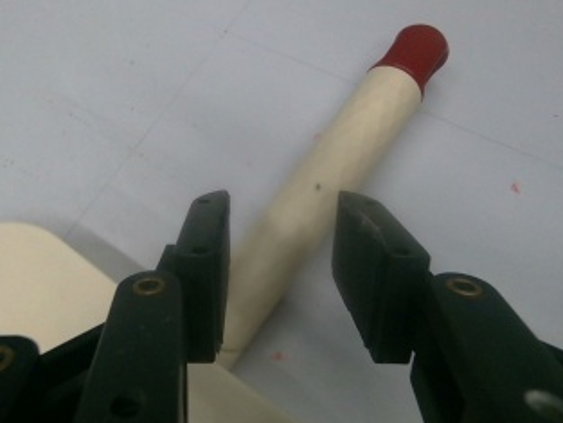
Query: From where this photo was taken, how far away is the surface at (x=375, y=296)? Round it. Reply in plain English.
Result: Along the camera's viewing axis, the surface at (x=375, y=296) is 8 centimetres out.
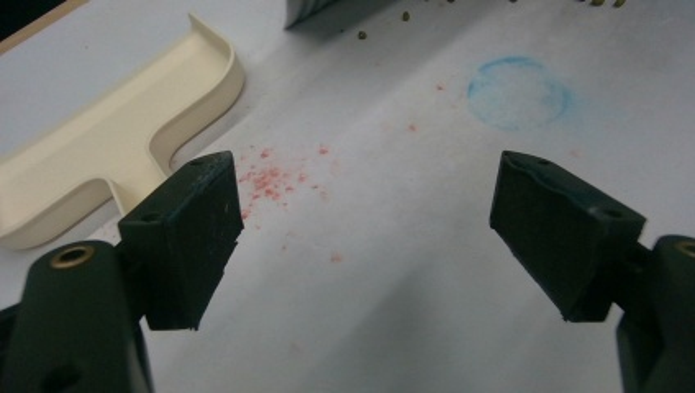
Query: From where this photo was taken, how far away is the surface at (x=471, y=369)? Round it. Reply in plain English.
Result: Along the camera's viewing axis, the surface at (x=471, y=369) is 12 centimetres out.
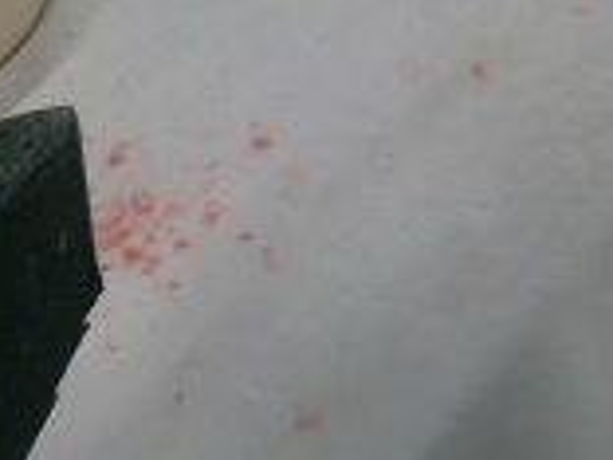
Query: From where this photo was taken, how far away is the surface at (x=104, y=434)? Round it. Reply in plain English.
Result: Along the camera's viewing axis, the surface at (x=104, y=434) is 15 centimetres out.
